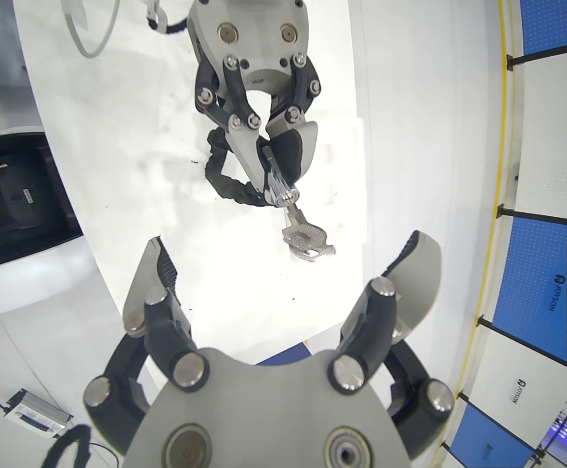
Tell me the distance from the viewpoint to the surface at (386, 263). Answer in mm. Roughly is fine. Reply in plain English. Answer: From the lens, the surface at (386, 263) is about 1576 millimetres away.
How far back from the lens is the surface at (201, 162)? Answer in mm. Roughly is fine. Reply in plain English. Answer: In camera coordinates, the surface at (201, 162) has a depth of 399 millimetres.
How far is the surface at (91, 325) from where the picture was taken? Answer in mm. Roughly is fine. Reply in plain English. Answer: From the viewpoint of this photo, the surface at (91, 325) is 923 millimetres away.
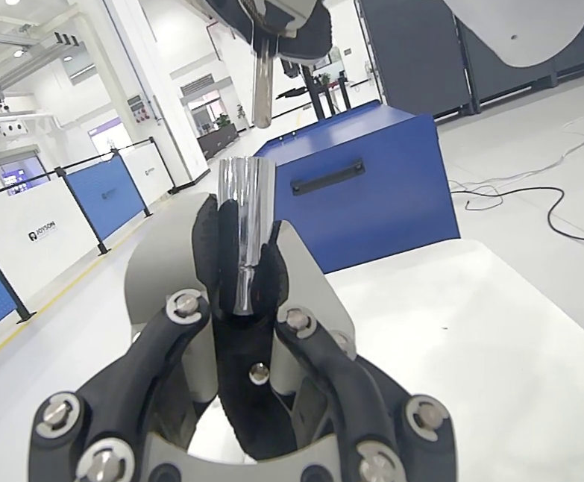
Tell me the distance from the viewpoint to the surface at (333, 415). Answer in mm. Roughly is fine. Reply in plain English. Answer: From the lens, the surface at (333, 415) is about 72 millimetres away.
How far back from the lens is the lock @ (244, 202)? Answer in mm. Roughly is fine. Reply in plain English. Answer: In camera coordinates, the lock @ (244, 202) has a depth of 112 millimetres.
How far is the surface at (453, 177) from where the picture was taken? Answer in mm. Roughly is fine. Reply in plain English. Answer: From the viewpoint of this photo, the surface at (453, 177) is 2669 millimetres away.
